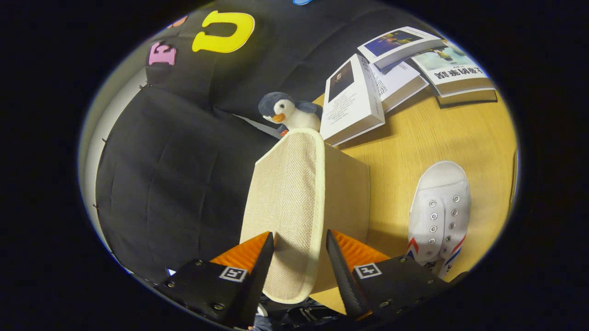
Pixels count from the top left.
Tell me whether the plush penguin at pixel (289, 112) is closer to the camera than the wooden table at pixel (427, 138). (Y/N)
N.
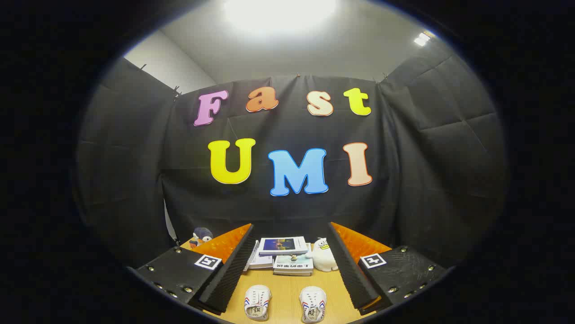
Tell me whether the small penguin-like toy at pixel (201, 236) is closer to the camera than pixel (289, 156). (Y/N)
Y.
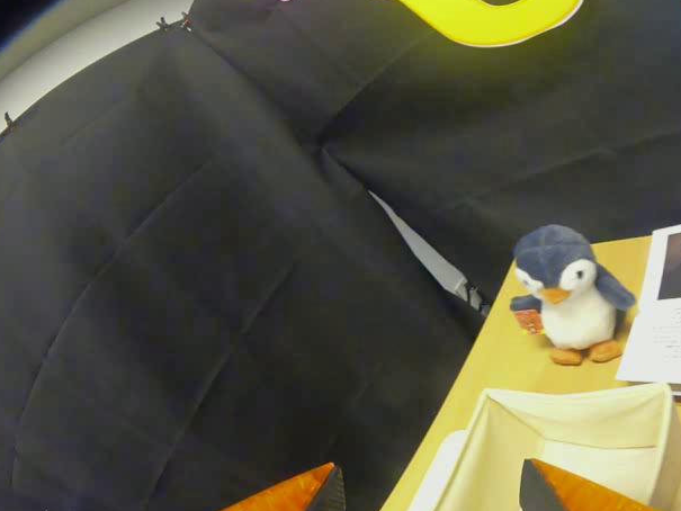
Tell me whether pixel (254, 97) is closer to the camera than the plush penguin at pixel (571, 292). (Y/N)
N.
